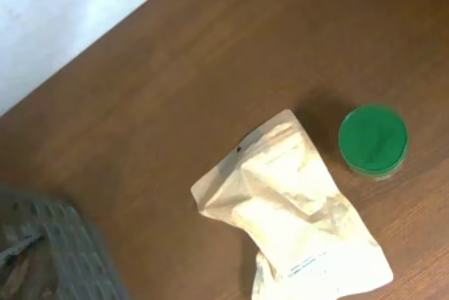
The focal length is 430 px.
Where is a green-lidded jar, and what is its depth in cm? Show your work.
Location: (373, 132)
Opposite edges: (357, 172), (389, 108)
Size in the image = sqrt((389 - 357)^2 + (172 - 108)^2) = 72 px
True size: about 6.9 cm
Distance from the camera = focal length * true size / size in the image = 430 * 6.9 / 72 = 41.2 cm
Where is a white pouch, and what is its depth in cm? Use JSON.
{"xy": [267, 190], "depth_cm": 47.1}
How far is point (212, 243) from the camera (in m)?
0.507
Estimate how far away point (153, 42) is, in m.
0.603
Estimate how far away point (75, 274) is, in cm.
43.2
